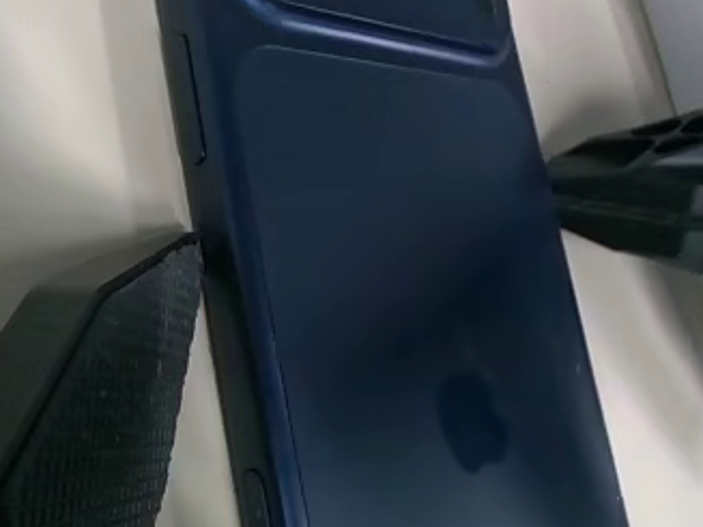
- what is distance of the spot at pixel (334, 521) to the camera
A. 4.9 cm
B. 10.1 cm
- B.
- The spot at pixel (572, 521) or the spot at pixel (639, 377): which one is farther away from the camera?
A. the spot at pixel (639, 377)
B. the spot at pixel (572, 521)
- A.
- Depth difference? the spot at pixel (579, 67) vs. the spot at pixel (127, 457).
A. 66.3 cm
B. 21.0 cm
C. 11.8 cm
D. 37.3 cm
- C.
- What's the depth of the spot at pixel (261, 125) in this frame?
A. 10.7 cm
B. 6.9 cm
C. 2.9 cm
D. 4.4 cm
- A.
